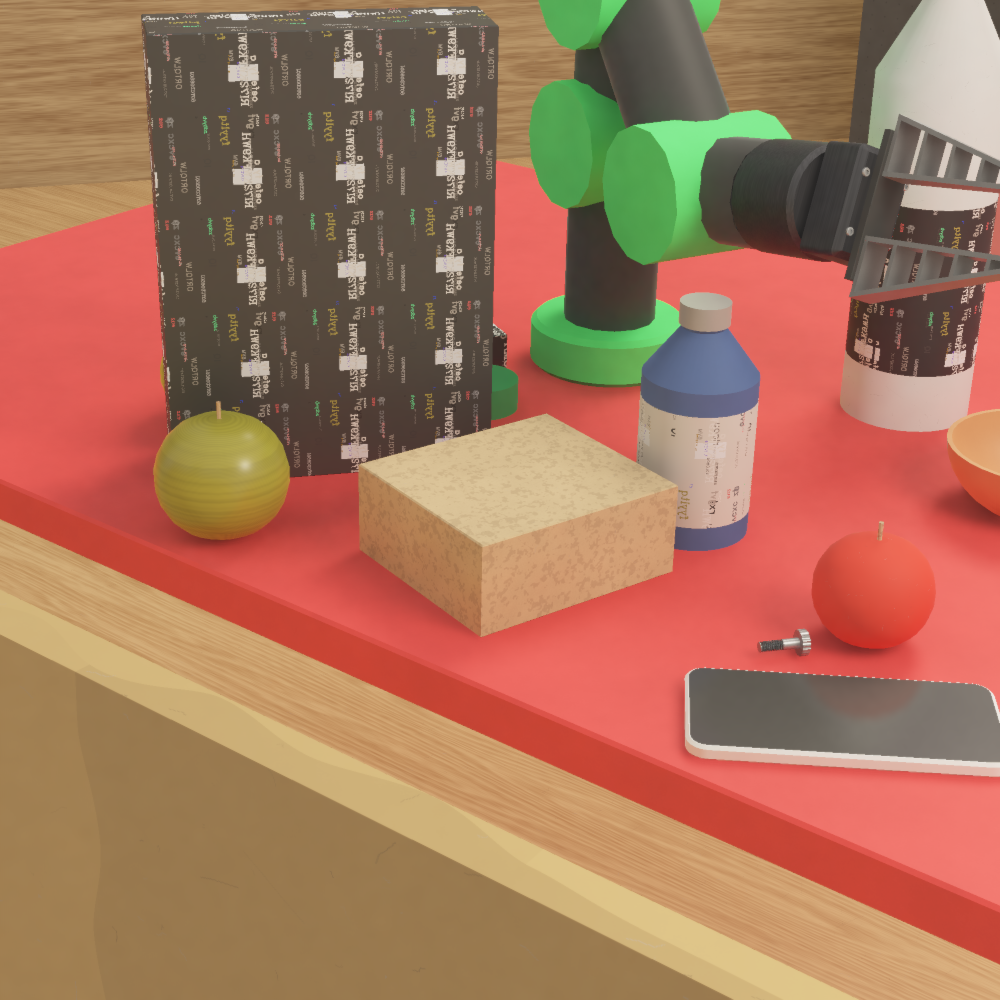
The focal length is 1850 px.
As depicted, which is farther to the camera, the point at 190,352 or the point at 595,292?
the point at 595,292

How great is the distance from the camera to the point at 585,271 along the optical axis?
130.4 centimetres

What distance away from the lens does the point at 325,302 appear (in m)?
1.122

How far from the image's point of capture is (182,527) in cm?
107.0

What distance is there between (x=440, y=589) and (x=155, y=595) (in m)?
1.401

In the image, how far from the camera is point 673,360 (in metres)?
1.055

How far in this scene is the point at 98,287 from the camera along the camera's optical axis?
1481mm

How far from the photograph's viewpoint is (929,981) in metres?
1.718

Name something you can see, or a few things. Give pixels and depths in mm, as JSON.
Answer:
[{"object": "box", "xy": [516, 521], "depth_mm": 993}, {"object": "phone", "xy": [842, 722], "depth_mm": 908}]

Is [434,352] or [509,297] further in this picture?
[509,297]

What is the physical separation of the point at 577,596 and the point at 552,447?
0.103m

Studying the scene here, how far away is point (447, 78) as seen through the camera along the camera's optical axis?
3.538ft

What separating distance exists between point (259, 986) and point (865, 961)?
1.251 meters

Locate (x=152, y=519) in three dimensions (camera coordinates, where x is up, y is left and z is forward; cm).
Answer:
(-1.2, 20.9, 111.1)

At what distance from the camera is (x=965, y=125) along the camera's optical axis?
45.74 inches

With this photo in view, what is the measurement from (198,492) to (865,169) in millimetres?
416

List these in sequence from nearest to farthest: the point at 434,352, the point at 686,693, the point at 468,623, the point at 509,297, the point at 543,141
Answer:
the point at 686,693 < the point at 468,623 < the point at 434,352 < the point at 543,141 < the point at 509,297

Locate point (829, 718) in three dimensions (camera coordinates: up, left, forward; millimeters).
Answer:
(-108, -163, 911)
